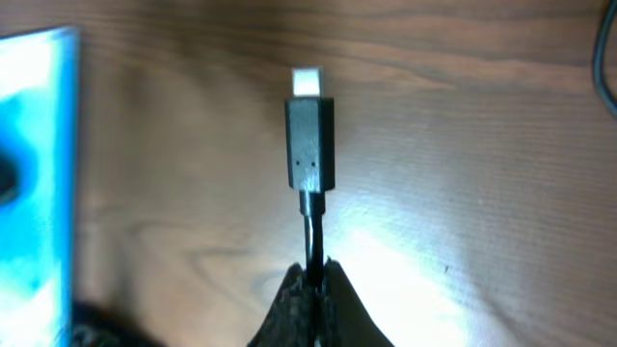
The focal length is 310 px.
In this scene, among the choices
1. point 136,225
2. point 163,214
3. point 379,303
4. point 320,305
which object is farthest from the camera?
point 136,225

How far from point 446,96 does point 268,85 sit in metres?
0.154

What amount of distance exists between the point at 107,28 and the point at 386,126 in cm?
36.4

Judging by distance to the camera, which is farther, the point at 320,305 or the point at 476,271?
the point at 476,271

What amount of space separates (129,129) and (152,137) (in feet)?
0.146

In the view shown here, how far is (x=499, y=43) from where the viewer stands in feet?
0.668

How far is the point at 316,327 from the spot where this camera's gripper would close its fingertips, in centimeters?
2.9

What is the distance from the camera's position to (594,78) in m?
0.186

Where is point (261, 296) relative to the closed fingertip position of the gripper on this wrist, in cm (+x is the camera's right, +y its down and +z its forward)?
(-4.8, 10.2, 25.0)

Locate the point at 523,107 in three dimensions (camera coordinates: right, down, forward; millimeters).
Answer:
(143, -43, 204)

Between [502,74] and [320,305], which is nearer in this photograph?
[320,305]

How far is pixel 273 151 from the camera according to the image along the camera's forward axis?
0.302m

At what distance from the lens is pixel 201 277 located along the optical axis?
0.385 meters

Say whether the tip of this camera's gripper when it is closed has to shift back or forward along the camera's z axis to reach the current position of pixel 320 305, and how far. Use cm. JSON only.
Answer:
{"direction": "back", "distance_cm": 2.4}

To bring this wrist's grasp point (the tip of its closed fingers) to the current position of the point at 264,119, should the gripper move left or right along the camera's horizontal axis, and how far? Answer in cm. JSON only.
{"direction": "left", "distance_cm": 3.9}

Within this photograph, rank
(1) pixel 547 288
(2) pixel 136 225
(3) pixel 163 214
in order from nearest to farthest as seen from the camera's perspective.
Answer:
(1) pixel 547 288 → (3) pixel 163 214 → (2) pixel 136 225

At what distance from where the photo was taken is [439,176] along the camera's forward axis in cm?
23.7

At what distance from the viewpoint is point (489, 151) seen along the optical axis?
0.218 metres

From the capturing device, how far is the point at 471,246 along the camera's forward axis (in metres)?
0.235

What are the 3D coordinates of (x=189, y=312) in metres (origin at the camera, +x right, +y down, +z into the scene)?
(-0.153, 0.185, 0.410)

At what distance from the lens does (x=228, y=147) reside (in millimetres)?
327

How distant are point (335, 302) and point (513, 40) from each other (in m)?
0.216

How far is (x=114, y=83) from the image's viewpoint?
395 mm

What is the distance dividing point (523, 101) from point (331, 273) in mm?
198

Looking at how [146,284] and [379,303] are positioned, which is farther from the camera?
[146,284]

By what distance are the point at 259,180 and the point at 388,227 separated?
133mm

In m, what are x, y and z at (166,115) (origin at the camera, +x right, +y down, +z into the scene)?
(-0.161, -0.066, 0.361)
